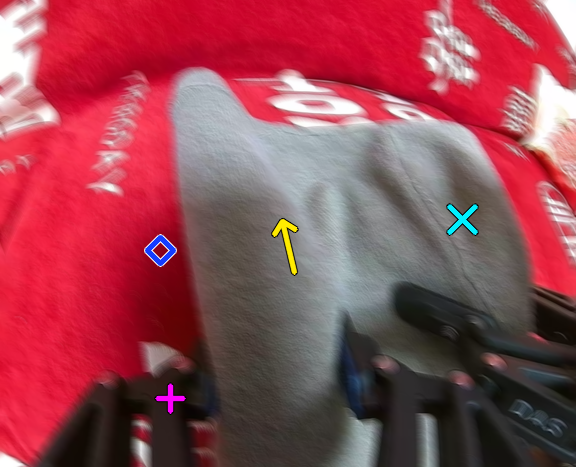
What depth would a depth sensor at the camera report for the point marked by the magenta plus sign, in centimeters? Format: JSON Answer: {"answer_cm": 5.6}
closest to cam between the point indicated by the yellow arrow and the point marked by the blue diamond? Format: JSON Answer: {"answer": "point indicated by the yellow arrow"}
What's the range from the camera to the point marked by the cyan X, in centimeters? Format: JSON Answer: {"answer_cm": 11.5}
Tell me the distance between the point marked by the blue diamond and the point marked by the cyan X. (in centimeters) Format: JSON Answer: {"answer_cm": 18.6}
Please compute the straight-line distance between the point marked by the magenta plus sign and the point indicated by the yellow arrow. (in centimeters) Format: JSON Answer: {"answer_cm": 7.3}
